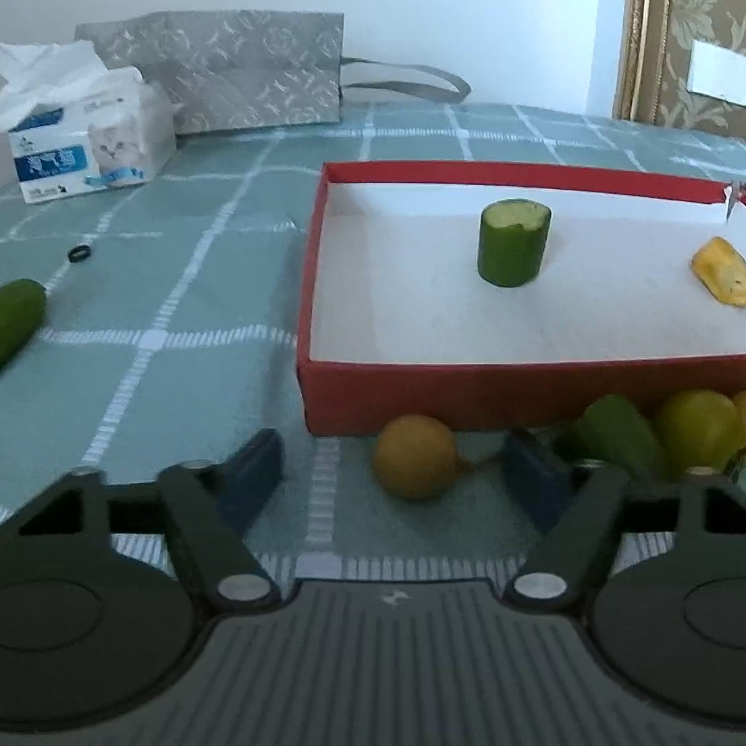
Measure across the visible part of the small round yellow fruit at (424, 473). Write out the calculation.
Physical size: about 2.6 cm
Edge pixels: (411, 500), (448, 426)
Apparent size = sqrt((448 - 411)^2 + (500 - 426)^2) = 83 px
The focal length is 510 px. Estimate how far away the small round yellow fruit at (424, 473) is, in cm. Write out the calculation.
Depth = focal length * physical size / apparent size = 510 * 2.6 / 83 = 16.0 cm
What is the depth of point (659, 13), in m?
0.59
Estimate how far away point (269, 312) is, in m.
0.23
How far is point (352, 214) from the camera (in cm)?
31.3
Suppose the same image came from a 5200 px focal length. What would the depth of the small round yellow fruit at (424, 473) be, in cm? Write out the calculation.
Depth = focal length * physical size / apparent size = 5200 * 2.6 / 83 = 162.9 cm
